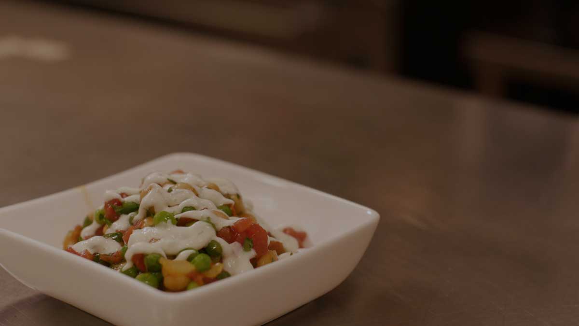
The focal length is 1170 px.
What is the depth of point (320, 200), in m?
0.623
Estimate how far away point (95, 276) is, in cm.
49.7
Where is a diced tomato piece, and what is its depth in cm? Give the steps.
Position in the image: (258, 239)
Endpoints: (254, 223), (263, 254)
Size in the image = √((263 - 254)² + (254 - 223)²) = 32 px
Physical size ≈ 1.5 cm
Depth = focal length × physical size / size in the image = 1170 × 1.5 / 32 = 54.8 cm
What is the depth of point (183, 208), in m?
0.537
